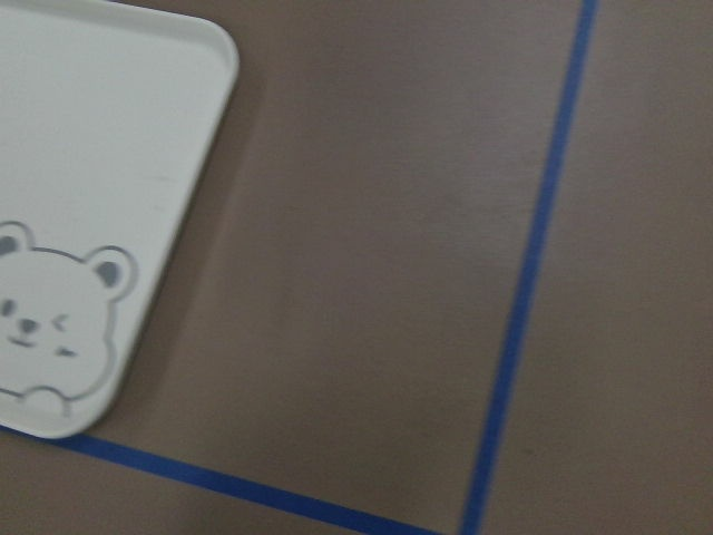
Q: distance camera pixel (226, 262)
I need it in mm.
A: 308 millimetres
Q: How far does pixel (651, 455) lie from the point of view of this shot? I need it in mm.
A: 286 millimetres
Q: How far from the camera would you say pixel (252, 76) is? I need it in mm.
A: 332 millimetres
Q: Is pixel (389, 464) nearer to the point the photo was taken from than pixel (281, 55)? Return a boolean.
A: true
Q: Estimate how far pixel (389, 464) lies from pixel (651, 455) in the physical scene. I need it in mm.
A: 146 millimetres
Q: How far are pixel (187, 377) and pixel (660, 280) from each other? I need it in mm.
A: 282 millimetres
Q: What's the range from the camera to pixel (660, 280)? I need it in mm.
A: 306 millimetres
